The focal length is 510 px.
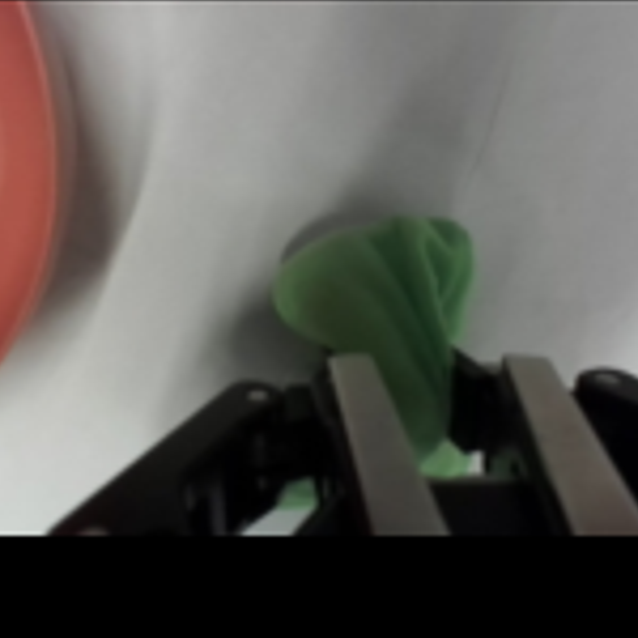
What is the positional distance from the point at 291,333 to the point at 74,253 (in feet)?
0.258

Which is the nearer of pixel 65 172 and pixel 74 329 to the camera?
pixel 65 172

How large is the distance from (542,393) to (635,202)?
0.370 ft

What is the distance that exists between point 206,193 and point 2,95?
69 millimetres

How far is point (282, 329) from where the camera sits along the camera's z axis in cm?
18.1

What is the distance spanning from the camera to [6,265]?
0.149m

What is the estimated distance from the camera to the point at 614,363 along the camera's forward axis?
19.9cm

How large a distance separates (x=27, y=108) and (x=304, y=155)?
0.086 m

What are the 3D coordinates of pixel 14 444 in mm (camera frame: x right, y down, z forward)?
(-111, 46, 183)

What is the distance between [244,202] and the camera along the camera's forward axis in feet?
0.545

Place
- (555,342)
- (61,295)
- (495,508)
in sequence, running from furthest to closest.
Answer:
(555,342) > (61,295) > (495,508)

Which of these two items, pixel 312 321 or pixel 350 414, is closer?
pixel 350 414

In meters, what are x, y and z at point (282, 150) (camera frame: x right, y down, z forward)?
(-0.012, -0.055, 0.163)

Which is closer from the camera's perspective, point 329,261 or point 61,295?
point 329,261

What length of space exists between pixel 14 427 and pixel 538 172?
0.203 meters

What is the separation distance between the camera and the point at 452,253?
15.0 centimetres

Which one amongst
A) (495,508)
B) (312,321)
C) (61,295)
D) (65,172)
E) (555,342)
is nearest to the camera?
(495,508)

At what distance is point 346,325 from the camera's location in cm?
14.1

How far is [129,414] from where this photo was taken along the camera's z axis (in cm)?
18.4

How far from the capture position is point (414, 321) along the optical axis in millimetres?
140

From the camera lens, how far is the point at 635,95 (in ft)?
0.558

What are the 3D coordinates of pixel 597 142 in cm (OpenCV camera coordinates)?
(9.2, -5.9, 17.3)

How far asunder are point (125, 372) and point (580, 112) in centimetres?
17.6
